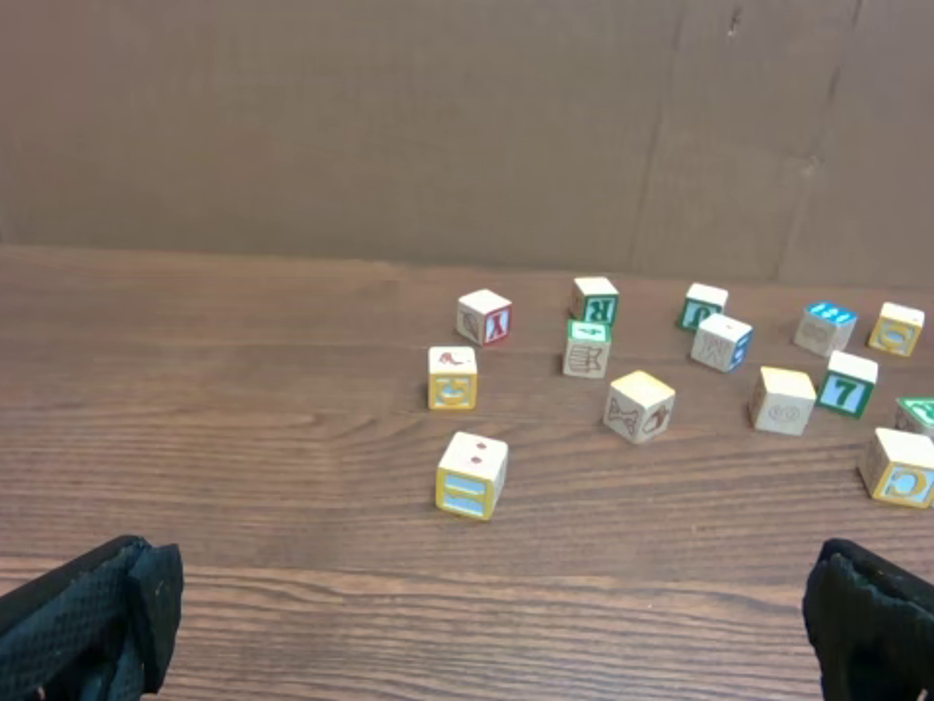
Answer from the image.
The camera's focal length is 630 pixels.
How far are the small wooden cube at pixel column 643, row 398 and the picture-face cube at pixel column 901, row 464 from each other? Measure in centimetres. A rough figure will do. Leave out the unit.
14

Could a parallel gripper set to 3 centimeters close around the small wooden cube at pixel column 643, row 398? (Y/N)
N

